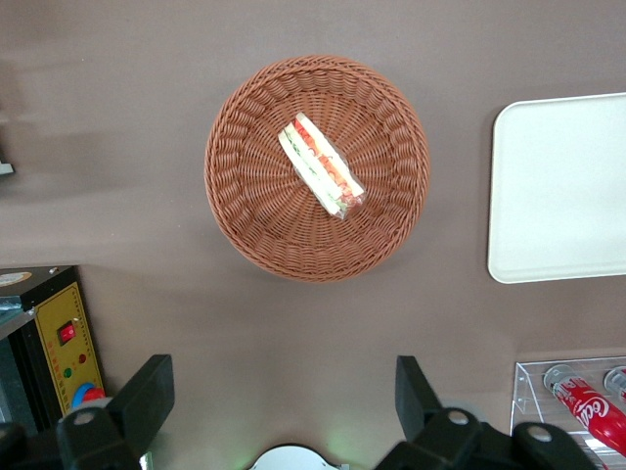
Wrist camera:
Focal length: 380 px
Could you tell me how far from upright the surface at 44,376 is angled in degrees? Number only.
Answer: 2
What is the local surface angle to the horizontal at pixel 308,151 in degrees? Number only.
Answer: 34
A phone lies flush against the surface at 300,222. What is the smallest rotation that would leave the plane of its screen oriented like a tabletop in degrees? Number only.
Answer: 1
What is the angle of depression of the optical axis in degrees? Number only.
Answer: 75
